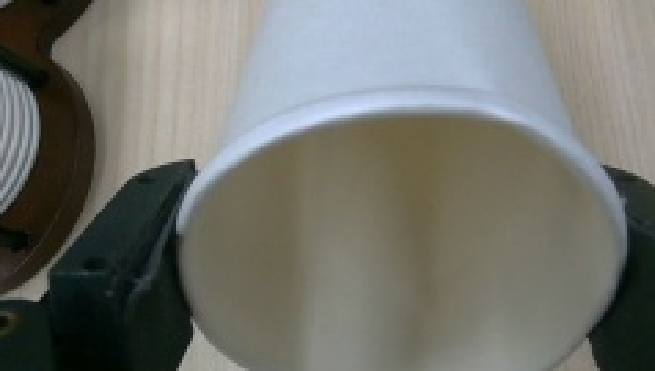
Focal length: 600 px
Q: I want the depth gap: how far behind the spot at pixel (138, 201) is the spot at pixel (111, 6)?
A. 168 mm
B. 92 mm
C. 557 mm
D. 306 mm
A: A. 168 mm
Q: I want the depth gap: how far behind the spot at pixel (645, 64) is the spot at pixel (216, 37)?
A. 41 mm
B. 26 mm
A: A. 41 mm
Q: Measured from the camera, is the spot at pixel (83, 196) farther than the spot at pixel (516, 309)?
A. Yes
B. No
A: A. Yes
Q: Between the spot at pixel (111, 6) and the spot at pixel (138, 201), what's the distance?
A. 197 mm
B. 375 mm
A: A. 197 mm
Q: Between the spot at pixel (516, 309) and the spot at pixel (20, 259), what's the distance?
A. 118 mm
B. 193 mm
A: B. 193 mm
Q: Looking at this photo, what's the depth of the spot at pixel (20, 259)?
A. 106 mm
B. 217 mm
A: B. 217 mm
